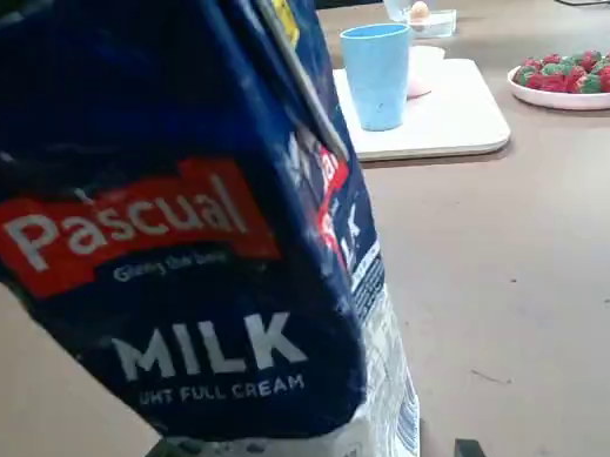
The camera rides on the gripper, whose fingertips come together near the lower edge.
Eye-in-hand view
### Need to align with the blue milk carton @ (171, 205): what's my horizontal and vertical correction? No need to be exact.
21 millimeters to the left, 77 millimeters up.

